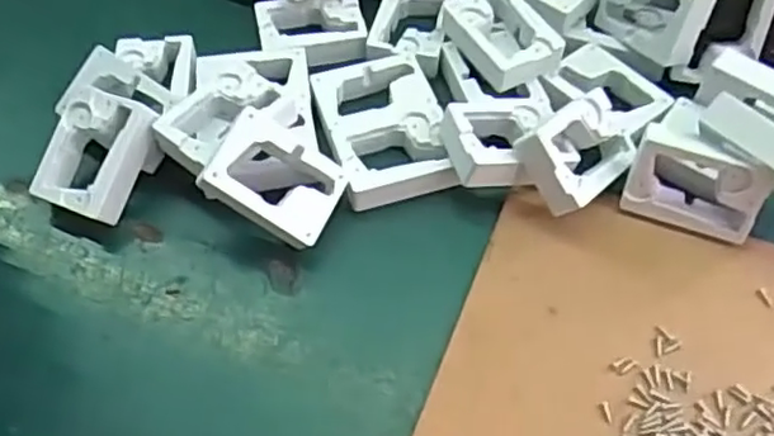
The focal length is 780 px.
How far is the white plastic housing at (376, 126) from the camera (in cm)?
38.5
